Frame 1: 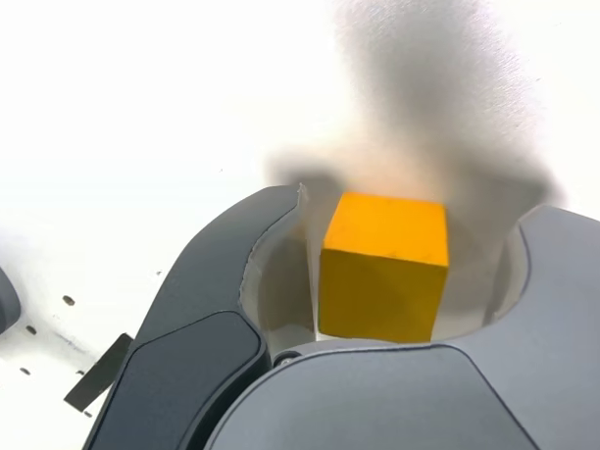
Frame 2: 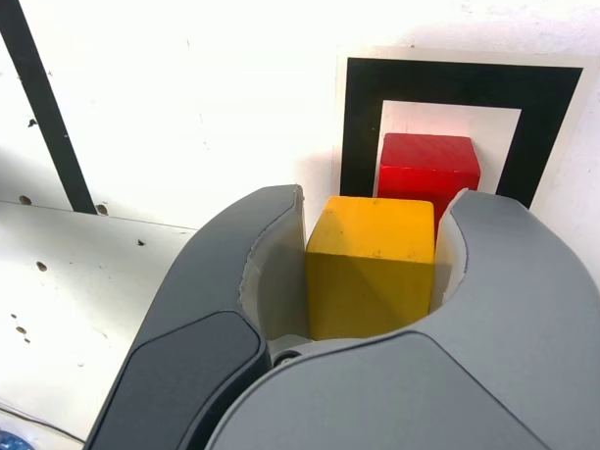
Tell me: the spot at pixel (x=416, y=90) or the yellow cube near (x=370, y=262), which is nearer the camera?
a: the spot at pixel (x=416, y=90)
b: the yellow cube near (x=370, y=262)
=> b
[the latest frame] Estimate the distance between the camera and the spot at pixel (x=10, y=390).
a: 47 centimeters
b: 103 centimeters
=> a
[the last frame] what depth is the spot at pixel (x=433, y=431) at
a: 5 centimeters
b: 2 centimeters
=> a
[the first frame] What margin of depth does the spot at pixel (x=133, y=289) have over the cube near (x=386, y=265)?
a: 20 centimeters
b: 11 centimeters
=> b
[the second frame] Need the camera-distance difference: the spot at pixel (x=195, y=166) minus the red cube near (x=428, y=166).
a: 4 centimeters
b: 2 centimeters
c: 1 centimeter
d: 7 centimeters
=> d
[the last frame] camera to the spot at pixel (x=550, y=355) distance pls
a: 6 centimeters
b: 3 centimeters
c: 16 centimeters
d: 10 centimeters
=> a
